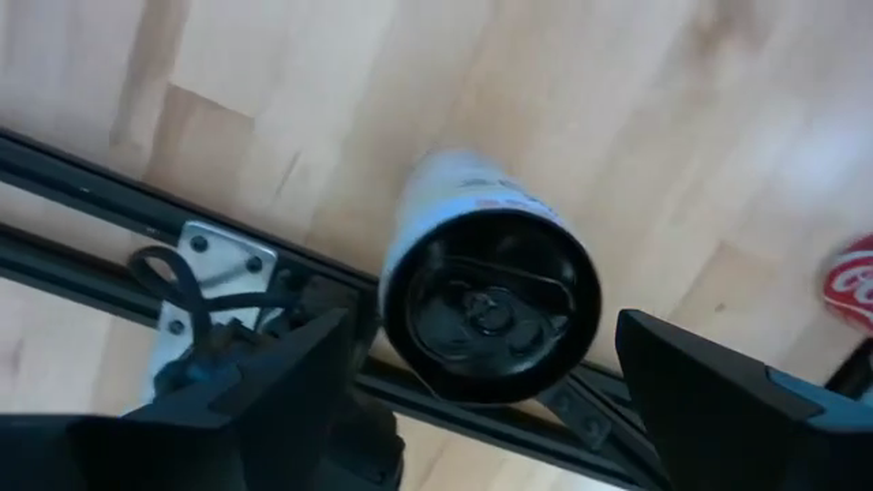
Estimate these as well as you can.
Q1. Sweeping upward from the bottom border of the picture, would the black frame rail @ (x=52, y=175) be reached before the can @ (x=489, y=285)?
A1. no

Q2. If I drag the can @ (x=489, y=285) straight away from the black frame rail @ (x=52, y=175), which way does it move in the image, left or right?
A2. right

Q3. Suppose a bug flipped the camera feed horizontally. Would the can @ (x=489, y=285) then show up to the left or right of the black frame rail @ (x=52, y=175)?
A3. left

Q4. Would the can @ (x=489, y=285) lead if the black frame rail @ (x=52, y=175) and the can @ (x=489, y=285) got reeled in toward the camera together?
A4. yes

